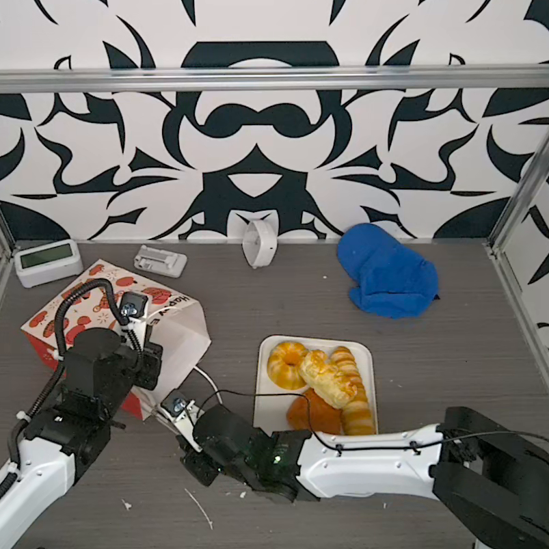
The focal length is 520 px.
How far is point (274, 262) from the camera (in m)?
1.154
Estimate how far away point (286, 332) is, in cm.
106.9
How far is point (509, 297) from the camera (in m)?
1.176
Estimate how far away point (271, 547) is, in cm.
81.2
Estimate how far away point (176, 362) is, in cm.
97.6
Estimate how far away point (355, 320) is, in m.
1.096
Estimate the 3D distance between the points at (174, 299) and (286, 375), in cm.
25.2
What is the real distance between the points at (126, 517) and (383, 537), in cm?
41.4
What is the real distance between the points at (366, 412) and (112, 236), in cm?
71.4
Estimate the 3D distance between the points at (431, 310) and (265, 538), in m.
0.591
